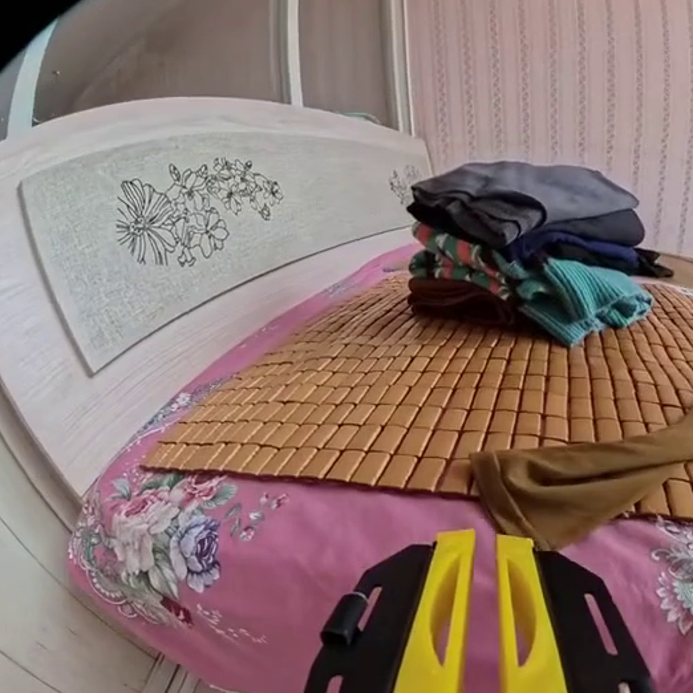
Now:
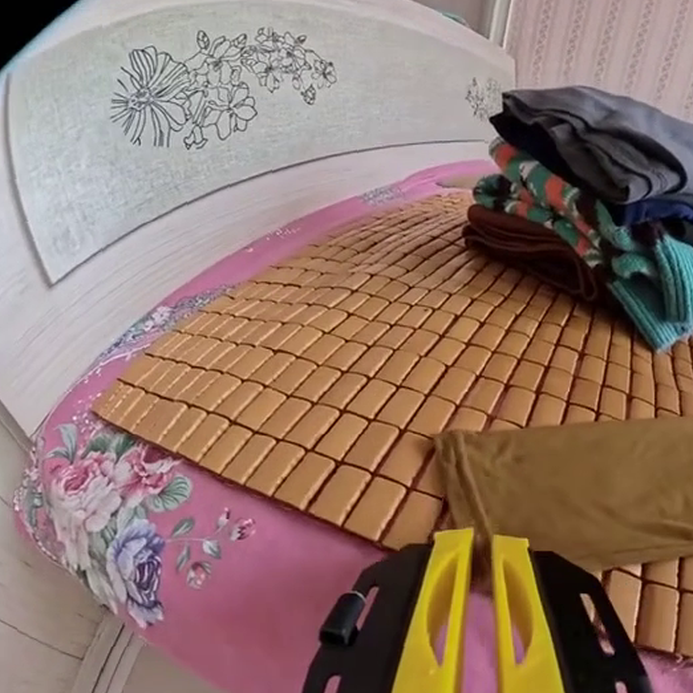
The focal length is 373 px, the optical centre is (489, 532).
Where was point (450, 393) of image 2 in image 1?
[415, 401]
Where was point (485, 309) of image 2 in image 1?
[433, 349]
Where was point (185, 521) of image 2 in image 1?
[234, 507]
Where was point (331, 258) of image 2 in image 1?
[311, 340]
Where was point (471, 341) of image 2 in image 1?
[426, 370]
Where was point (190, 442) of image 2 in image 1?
[232, 463]
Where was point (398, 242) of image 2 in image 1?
[361, 319]
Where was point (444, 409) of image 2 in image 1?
[410, 411]
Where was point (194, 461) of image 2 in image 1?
[237, 472]
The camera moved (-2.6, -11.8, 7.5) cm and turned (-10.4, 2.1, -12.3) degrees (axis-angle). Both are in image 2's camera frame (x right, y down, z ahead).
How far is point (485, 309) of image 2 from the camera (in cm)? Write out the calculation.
In image 1: (433, 349)
Lens distortion: too large to triangulate
Depth ≈ 35.3 cm
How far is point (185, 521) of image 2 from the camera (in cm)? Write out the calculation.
In image 1: (234, 507)
Lens distortion: too large to triangulate
Depth ≈ 20.0 cm
